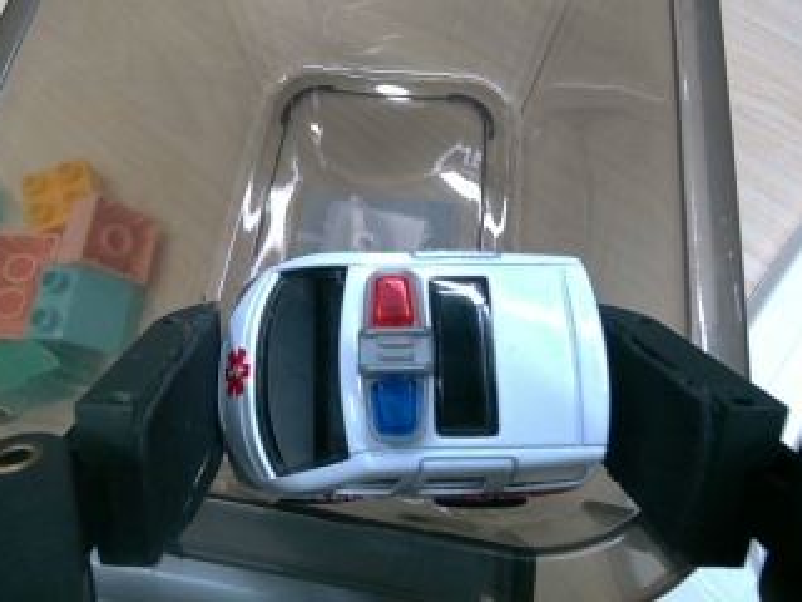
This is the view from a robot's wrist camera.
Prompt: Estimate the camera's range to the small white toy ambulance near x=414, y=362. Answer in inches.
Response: ~2.9 inches.

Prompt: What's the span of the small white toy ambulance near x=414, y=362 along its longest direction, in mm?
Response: ~57 millimetres.

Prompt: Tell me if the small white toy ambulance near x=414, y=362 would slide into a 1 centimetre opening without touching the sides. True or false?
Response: False.

